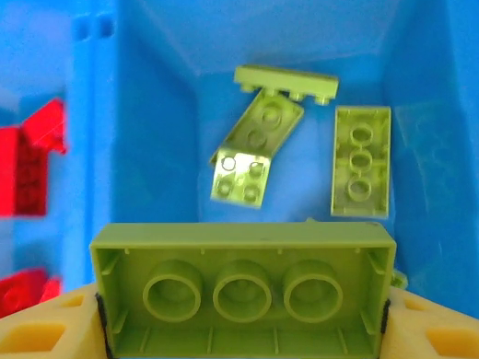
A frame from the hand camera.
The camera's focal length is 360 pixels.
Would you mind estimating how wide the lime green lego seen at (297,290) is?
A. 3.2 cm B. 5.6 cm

A

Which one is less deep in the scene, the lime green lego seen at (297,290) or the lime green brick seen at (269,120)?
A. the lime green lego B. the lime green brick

A

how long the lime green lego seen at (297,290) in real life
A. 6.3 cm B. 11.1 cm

A

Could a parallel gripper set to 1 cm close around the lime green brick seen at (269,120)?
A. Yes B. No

B

